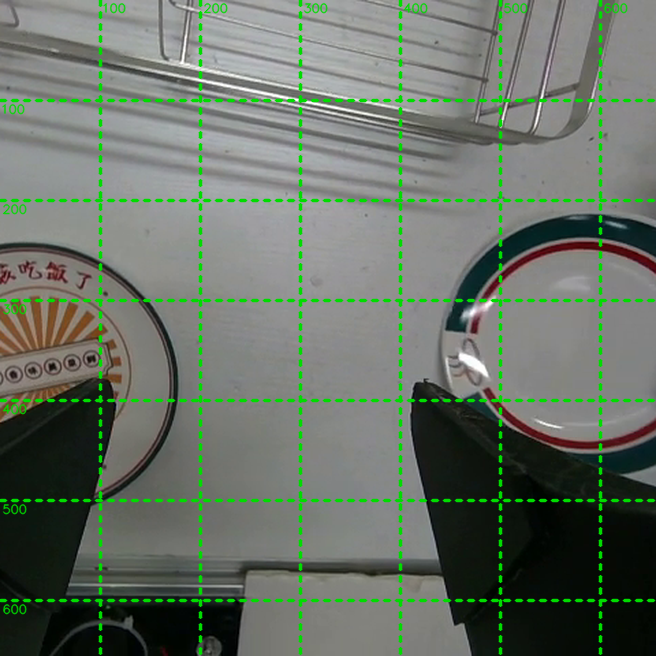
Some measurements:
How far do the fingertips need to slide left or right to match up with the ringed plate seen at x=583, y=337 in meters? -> right: 0.243
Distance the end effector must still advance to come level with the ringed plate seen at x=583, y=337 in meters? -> 0.182
